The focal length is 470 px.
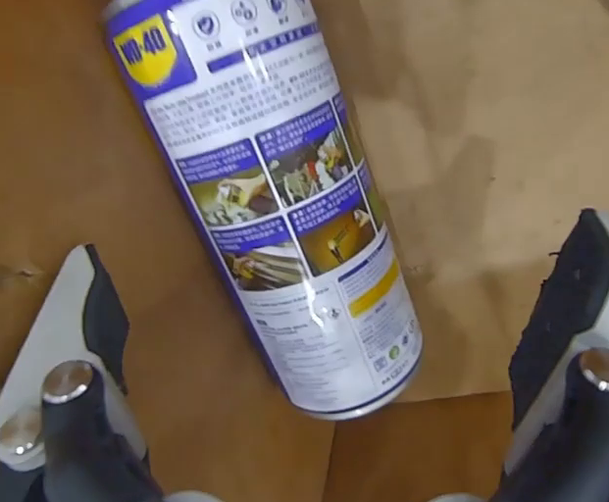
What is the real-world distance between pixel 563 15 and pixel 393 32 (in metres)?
0.061

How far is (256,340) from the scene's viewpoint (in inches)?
8.00

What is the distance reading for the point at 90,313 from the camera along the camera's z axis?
101 millimetres

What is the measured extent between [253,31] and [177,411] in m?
0.120

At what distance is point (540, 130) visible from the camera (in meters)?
0.173

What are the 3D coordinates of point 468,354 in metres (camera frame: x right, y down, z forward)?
(0.082, 0.053, 0.239)

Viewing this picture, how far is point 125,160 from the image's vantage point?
0.157 m

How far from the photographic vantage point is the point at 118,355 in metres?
0.104

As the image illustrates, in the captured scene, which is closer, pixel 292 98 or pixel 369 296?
pixel 292 98

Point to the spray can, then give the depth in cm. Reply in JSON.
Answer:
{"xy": [263, 145], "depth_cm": 13.7}

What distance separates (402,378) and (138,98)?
136 millimetres

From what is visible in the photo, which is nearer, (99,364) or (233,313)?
(99,364)

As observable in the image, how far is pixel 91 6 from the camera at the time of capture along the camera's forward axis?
0.501 feet

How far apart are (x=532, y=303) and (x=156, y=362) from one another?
167 mm

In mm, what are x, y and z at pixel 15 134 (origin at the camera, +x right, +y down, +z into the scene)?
(-76, -30, 123)

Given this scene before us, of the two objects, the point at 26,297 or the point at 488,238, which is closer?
the point at 26,297

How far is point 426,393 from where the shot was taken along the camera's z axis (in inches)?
10.22

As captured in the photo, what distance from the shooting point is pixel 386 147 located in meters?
0.191
